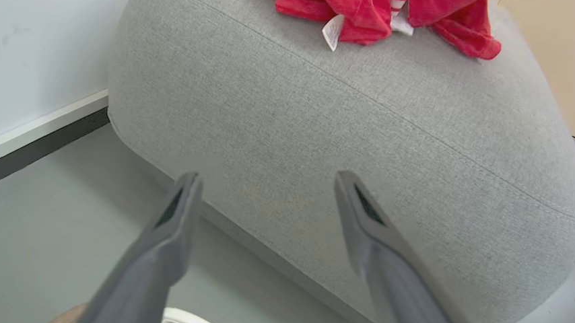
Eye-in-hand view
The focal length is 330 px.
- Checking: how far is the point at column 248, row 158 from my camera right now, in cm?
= 35
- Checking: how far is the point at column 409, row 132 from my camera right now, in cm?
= 30
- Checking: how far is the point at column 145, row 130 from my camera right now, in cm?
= 40
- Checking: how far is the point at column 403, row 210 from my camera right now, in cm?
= 31
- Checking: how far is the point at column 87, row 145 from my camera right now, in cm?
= 54
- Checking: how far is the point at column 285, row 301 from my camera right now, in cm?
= 49
